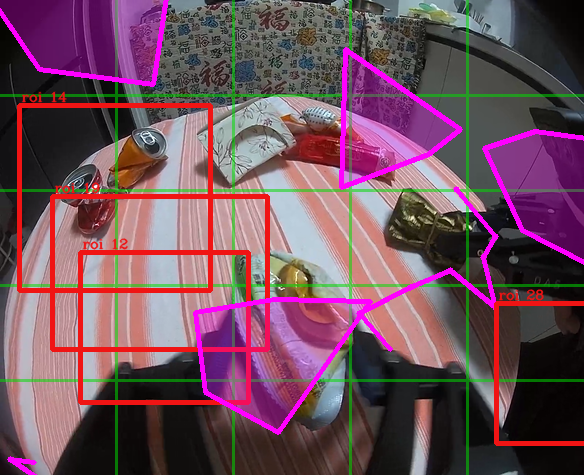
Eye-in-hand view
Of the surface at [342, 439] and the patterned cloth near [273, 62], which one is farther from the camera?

I think the patterned cloth near [273, 62].

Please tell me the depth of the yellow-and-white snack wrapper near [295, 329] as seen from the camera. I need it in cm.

9.2 cm or so.

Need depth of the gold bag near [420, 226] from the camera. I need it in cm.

Depth: 15.2 cm.

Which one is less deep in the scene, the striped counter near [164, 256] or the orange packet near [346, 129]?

The striped counter is the nearer one.

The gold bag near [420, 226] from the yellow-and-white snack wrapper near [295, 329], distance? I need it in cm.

My estimate is 12.7 cm.

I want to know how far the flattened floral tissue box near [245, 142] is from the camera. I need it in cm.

Roughly 20.6 cm from the viewpoint.

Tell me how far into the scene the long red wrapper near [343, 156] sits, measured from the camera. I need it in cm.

22.2 cm.

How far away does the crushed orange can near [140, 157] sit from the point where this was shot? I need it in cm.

Close to 20.1 cm.

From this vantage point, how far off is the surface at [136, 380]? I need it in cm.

6.2 cm or so.

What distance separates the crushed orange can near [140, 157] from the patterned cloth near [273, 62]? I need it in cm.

My estimate is 81.7 cm.

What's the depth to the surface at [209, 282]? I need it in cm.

Roughly 14.9 cm from the viewpoint.

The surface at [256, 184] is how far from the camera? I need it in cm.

About 21.1 cm from the camera.

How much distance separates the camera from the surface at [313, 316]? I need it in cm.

Depth: 9.5 cm.

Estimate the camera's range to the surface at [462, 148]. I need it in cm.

It's about 53.6 cm away.

